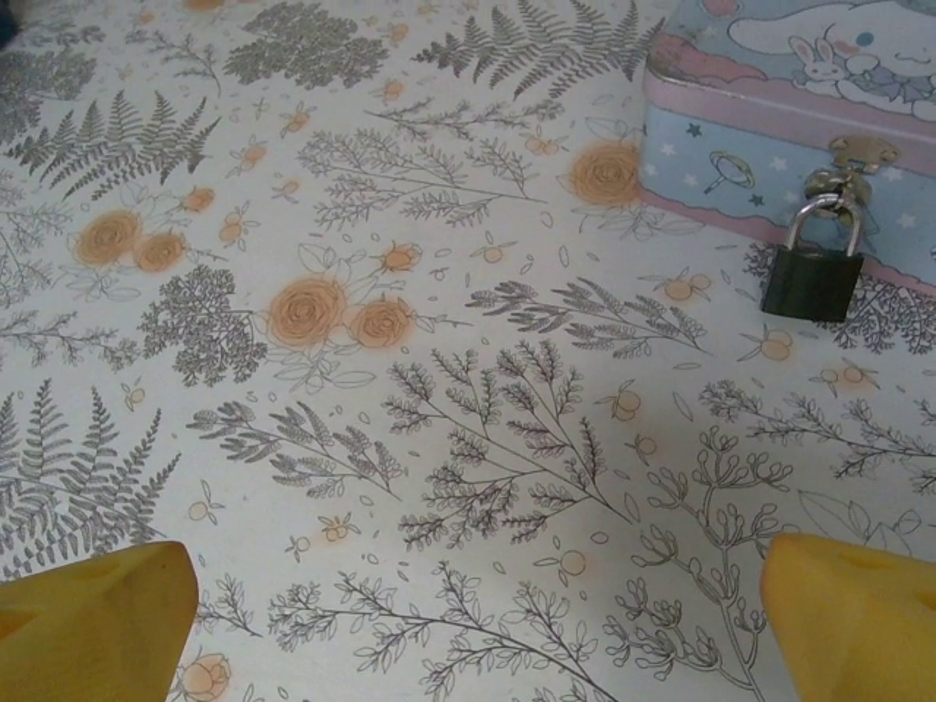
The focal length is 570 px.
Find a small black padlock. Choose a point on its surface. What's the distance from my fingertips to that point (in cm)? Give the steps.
Where the fingertips would meet: at (479, 568), depth ≈ 9.3 cm
Small black padlock: at (810, 284), depth ≈ 23.1 cm
Ahead = object depth - fingertip depth = 23.1 - 9.3 = 13.8 cm
Right of the fingertips ≈ 13.7 cm
Down from the fingertips ≈ -6.3 cm
Straight-line distance = √(ahead² + right² + down²) = √(13.8² + 13.7² + (-6.3)²) = 20.4 cm
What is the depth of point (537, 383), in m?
0.250
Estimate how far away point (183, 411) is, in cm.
27.0
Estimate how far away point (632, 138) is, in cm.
30.8
